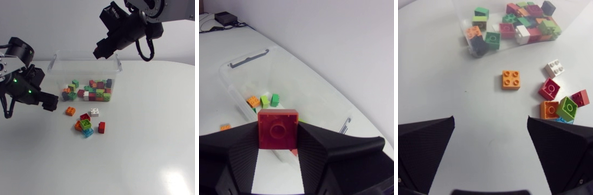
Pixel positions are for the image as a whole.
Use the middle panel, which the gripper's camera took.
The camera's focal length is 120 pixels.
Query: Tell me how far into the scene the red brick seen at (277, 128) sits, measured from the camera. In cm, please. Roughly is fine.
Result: Roughly 10 centimeters.
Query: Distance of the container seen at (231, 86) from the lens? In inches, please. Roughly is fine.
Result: Estimated at 8 inches.
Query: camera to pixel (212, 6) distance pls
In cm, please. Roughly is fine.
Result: Roughly 94 centimeters from the viewpoint.
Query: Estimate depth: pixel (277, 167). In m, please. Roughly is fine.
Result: It's 0.30 meters away.
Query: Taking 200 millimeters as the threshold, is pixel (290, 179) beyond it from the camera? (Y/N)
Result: Y
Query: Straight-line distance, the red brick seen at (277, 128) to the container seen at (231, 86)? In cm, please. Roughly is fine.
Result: approx 16 centimeters
